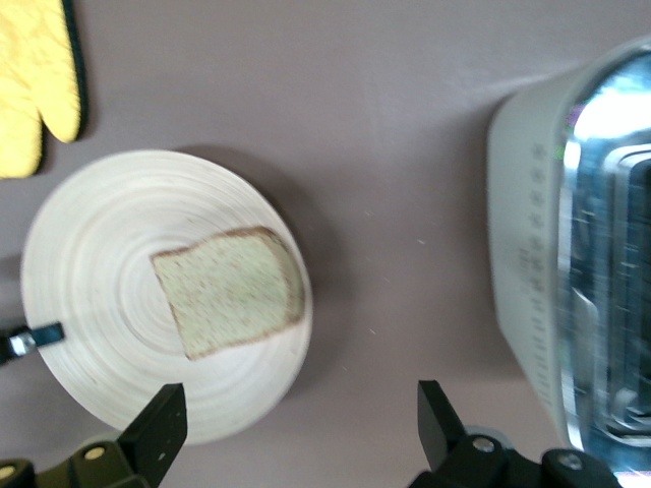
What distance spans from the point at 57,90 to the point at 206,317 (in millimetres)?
278

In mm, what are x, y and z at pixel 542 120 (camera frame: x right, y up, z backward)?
(116, 68, -211)

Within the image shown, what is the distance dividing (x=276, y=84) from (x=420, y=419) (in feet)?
1.06

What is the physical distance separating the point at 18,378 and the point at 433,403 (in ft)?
2.00

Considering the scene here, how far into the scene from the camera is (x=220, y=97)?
38.4 centimetres

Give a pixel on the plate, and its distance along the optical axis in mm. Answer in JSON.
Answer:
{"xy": [102, 233], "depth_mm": 431}

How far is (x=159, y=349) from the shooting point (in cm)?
46.0

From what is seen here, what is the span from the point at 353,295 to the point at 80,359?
33.8 centimetres

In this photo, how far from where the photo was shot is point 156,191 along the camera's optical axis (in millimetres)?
405

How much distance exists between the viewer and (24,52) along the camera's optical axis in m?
0.39

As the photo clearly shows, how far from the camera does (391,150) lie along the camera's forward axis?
36.8cm

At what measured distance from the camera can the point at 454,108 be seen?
1.149 ft

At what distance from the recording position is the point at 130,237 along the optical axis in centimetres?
43.0

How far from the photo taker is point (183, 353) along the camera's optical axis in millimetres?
457

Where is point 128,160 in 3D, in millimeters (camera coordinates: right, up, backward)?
(-201, 86, -394)

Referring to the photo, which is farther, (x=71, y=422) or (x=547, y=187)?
(x=71, y=422)

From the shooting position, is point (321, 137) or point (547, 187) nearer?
point (547, 187)

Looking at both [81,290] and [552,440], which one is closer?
[552,440]
